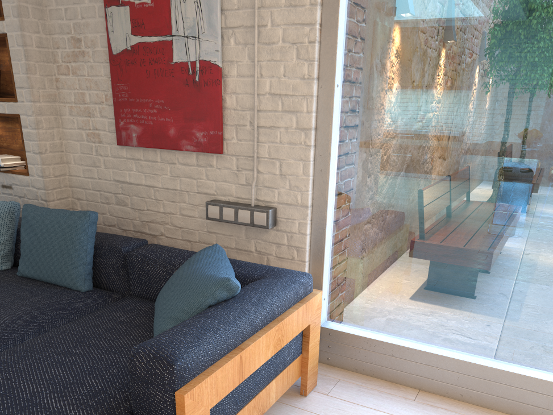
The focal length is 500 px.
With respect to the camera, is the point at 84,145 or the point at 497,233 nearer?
the point at 497,233

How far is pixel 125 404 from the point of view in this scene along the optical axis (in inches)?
63.8

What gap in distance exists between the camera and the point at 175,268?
2464mm

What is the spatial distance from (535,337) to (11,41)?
327 cm

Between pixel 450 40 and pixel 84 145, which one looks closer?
pixel 450 40

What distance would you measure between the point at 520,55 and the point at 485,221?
0.67m

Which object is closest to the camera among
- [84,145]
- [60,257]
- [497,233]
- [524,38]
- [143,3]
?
[524,38]

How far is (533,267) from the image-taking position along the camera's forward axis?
85.7 inches

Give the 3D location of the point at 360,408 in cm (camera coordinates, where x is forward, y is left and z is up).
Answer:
(228, -41, -97)

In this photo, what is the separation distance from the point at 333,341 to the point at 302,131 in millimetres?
1115

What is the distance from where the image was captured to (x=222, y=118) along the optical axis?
270 cm

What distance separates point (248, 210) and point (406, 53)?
3.40 feet

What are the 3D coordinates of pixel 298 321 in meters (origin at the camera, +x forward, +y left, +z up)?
(2.15, -0.10, -0.50)

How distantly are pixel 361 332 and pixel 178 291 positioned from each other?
109 centimetres

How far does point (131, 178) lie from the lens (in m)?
3.10

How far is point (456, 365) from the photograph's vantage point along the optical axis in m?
2.34

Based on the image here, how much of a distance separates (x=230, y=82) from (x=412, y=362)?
67.0 inches

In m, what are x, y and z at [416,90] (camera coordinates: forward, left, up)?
(2.32, -0.62, 0.51)

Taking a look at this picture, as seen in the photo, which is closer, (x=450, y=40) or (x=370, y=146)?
(x=450, y=40)

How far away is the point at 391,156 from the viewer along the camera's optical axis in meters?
2.41

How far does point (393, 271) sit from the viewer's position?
2.49 meters

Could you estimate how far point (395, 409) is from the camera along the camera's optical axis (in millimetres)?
2276

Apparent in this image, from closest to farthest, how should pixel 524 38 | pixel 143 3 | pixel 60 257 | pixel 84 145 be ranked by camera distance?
pixel 524 38, pixel 60 257, pixel 143 3, pixel 84 145
